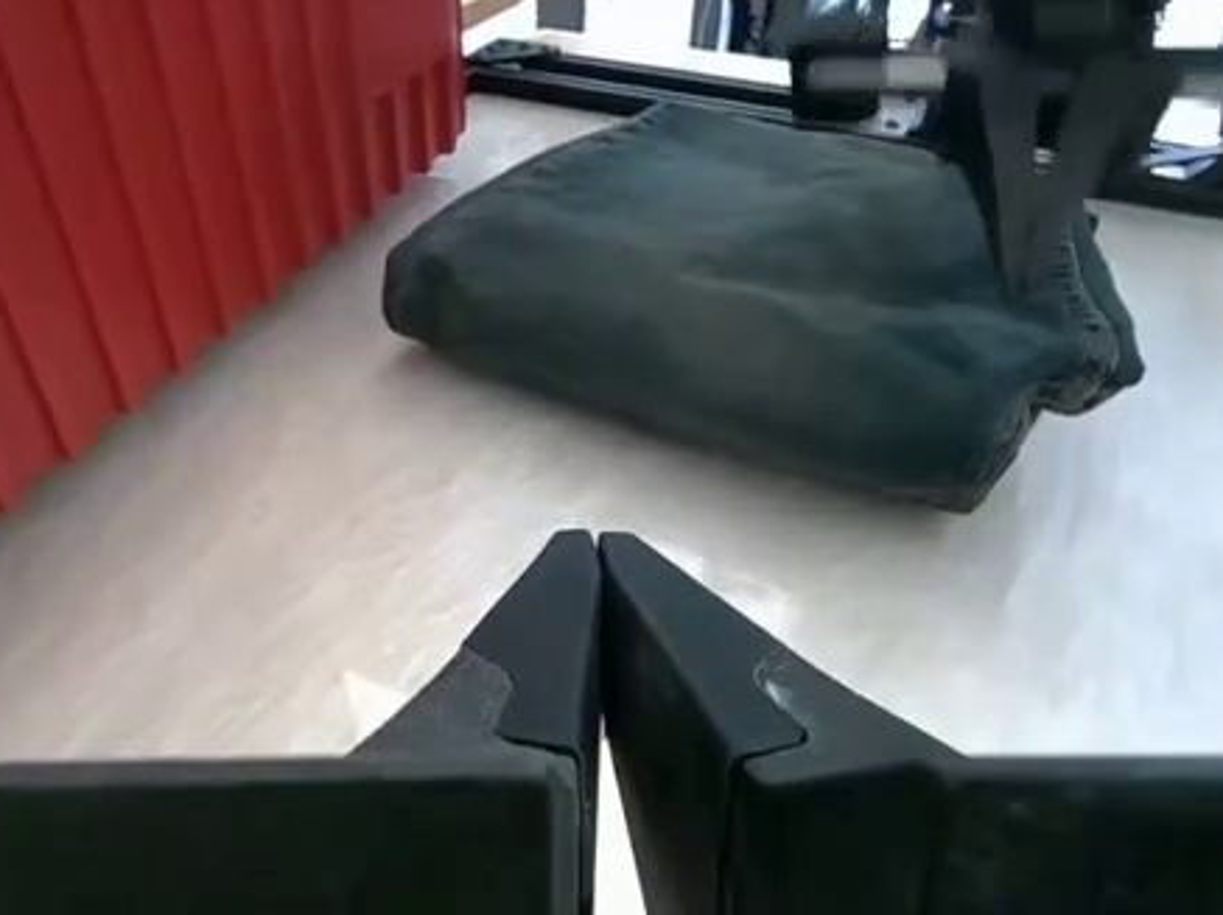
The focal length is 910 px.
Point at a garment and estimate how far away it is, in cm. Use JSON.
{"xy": [715, 272], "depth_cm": 36.9}
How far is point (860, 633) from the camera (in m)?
0.30
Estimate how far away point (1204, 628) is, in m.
0.29
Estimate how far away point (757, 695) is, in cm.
6.6
